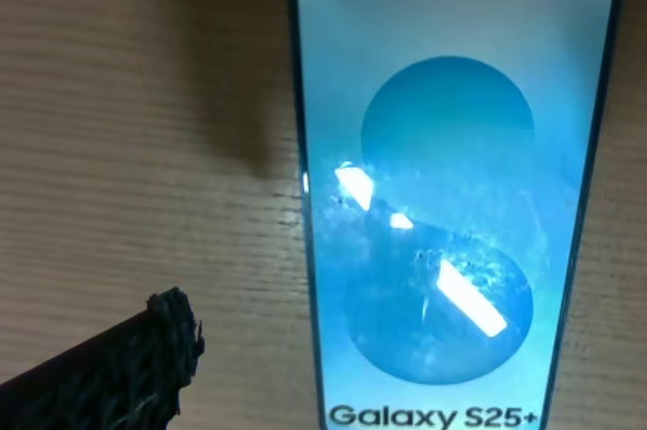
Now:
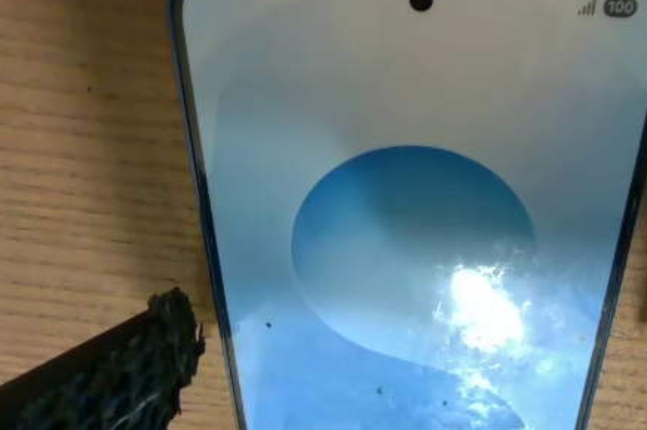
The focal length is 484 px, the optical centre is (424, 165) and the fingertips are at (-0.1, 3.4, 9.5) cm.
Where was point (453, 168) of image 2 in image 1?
[476, 74]
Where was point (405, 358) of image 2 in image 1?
[440, 226]
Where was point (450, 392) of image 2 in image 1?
[473, 253]
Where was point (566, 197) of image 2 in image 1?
[553, 94]
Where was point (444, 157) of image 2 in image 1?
[473, 65]
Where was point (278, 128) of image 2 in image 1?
[356, 48]
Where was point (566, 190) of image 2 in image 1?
[553, 89]
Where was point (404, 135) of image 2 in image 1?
[444, 48]
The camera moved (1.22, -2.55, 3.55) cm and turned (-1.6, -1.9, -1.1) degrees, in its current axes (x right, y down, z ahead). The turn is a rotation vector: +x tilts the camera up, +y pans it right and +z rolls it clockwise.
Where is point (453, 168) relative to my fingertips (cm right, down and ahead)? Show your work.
Same point in image 1: (476, 74)
Lens distortion: small
With the camera's turn undone = (476, 74) rotated by (1.6, 1.9, 1.1) degrees = (495, 61)
Parallax in y = 61 - 168 = -107 px
Pixels from centre = 61 - 165 = -104 px
Depth = (focal length · move down - pixels from centre · move ahead) / parallax = (484 · (-2.55) - (-104) · 3.55) / (-107) = (-1234.2 - (-369.2)) / (-107) = -865 / (-107) = 8.1 cm
Right of the camera = (x - centre x) · depth / focal length = (453 - 424) · 8.1 / 484 = 0.5 cm
Down from the camera = (y - centre y) · depth / focal length = (168 - 165) · 8.1 / 484 = 0.1 cm
Offset = (right, down, depth) - fingertips = (0.5, 0.1, 8.1) - (-0.1, 3.4, 9.5) = (0.6, -3.3, -1.4) cm
Between the fingers? no
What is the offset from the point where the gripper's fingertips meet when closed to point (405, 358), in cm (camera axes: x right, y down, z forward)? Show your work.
Same point in image 1: (440, 226)
Lens distortion: small
With the camera's turn undone = (440, 226) rotated by (1.6, 1.9, 1.1) degrees = (455, 213)
Parallax in y = 213 - 358 = -145 px
Pixels from centre = 213 - 165 = 48 px
Depth = (focal length · move down - pixels from centre · move ahead) / parallax = (484 · (-2.55) - 48 · 3.55) / (-145) = (-1234.2 - 170.4) / (-145) = -1404.6 / (-145) = 9.7 cm
Right of the camera = (x - centre x) · depth / focal length = (405 - 424) · 9.7 / 484 = -0.4 cm
Down from the camera = (y - centre y) · depth / focal length = (358 - 165) · 9.7 / 484 = 3.9 cm
Offset = (right, down, depth) - fingertips = (-0.4, 3.9, 9.7) - (-0.1, 3.4, 9.5) = (-0.3, 0.5, 0.2) cm
Between the fingers? yes
